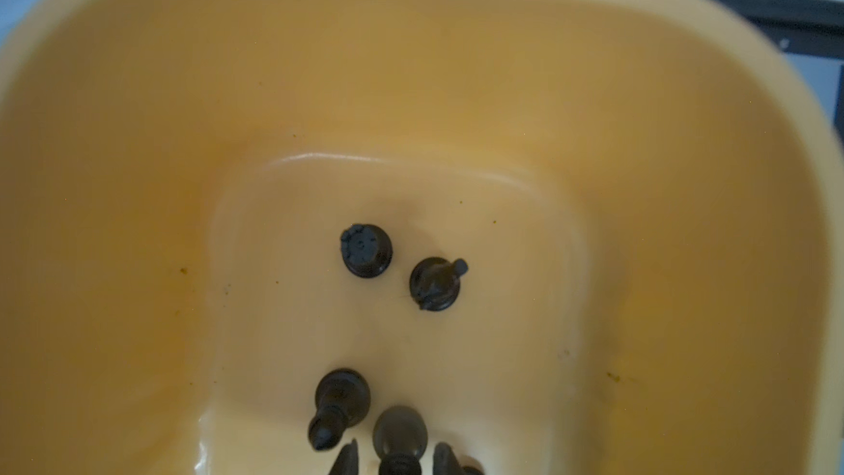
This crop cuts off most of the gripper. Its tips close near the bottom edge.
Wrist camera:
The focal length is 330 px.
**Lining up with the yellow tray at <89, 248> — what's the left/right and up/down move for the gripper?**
left by 75 mm; up by 58 mm

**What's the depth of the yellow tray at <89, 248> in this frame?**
approximately 80 mm

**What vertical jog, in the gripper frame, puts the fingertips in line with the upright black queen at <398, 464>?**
up by 1 mm

